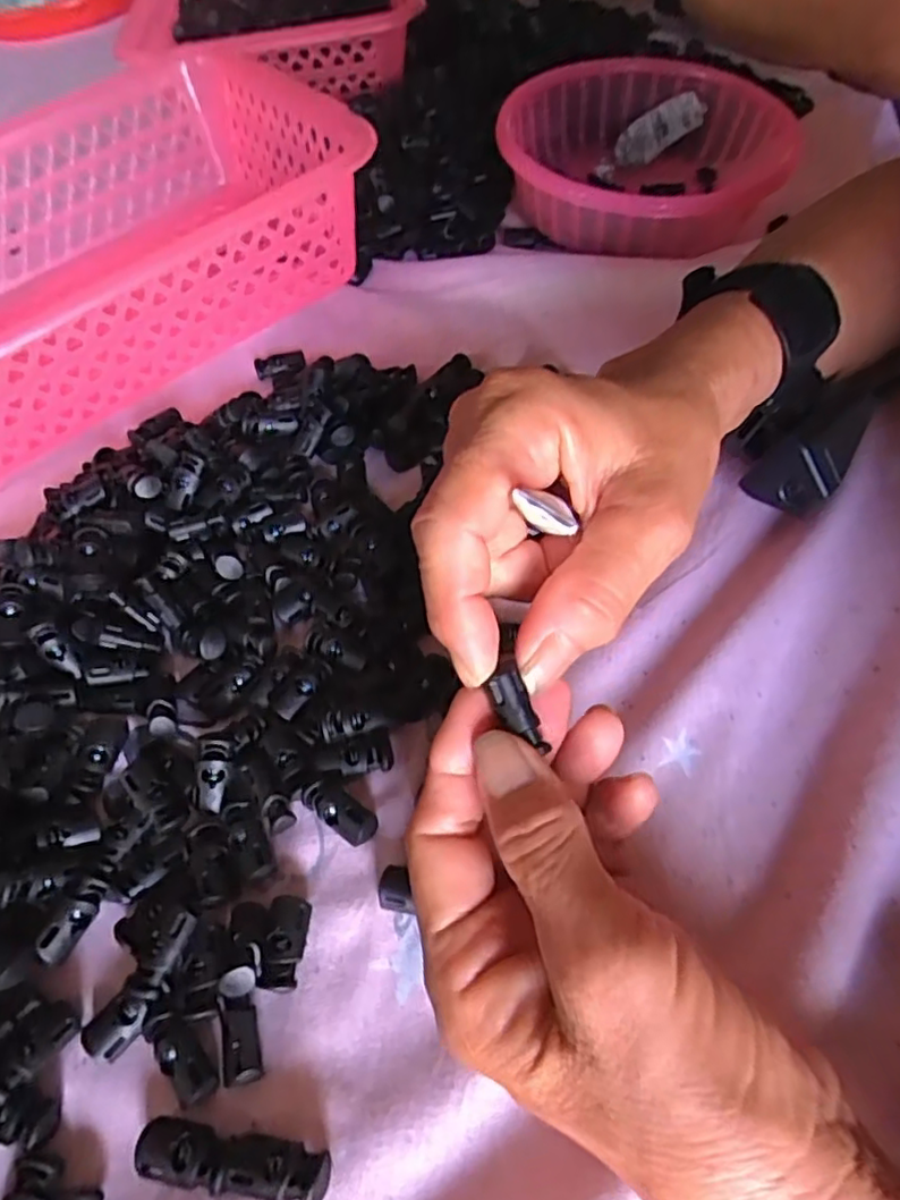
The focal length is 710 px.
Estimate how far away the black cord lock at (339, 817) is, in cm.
24.8
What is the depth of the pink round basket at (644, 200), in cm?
43.2
